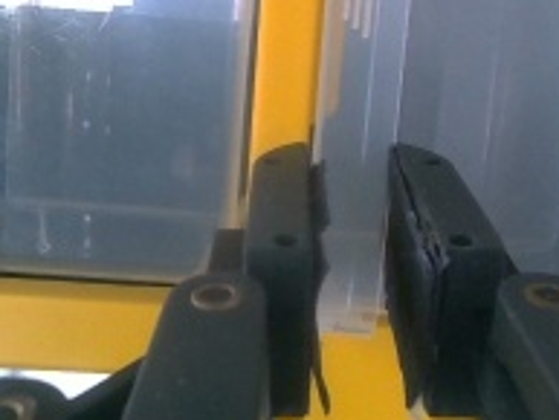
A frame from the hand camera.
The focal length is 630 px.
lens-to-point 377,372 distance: 10.9 centimeters
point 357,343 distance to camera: 10.7 centimeters
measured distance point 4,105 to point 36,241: 2.7 centimeters
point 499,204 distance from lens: 12.1 centimeters
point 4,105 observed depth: 11.9 centimeters
